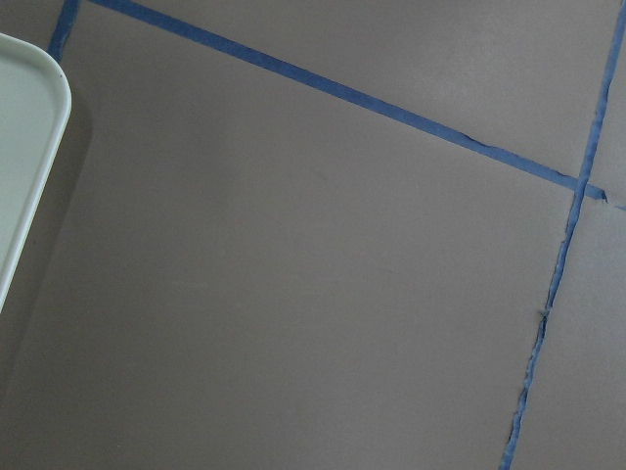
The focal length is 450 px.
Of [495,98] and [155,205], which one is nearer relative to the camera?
[155,205]

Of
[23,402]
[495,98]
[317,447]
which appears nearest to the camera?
[23,402]

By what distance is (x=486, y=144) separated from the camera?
35.6cm

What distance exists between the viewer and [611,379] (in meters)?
0.382

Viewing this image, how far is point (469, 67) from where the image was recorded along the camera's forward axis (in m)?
0.352

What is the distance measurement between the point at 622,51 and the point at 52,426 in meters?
0.520

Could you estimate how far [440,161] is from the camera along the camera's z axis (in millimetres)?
347

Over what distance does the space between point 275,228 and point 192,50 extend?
133mm

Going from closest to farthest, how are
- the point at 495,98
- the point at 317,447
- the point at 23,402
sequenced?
the point at 23,402, the point at 317,447, the point at 495,98

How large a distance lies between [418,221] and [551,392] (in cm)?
18.0

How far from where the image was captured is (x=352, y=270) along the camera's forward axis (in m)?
0.332

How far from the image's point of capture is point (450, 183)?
34.9 centimetres

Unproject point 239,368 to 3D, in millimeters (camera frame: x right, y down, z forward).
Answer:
(-51, 91, 315)

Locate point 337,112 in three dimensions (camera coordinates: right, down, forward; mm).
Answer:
(18, -91, 329)

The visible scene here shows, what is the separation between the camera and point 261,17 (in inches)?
12.50

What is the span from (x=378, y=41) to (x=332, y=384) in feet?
0.830

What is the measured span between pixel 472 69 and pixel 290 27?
0.144m

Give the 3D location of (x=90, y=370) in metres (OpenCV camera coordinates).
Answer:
(-0.144, 0.086, 0.294)

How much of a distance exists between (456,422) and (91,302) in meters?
0.278

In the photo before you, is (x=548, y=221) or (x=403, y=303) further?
(x=548, y=221)

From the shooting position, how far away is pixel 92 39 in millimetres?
294

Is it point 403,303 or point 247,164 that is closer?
point 247,164

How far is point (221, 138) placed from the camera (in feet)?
1.023
